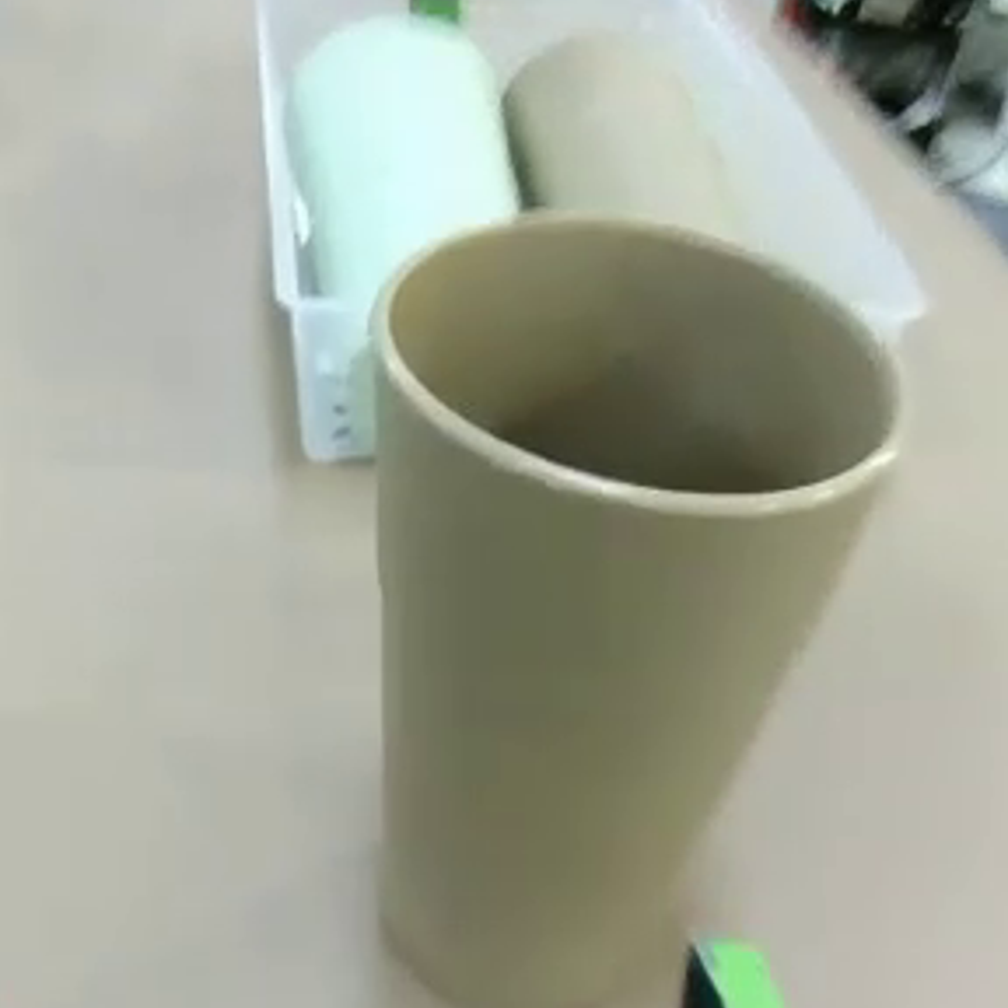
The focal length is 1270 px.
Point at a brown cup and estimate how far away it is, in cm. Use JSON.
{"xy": [638, 428], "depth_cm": 24.3}
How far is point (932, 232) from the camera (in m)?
0.590
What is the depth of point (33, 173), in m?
0.595
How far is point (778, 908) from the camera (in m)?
0.298
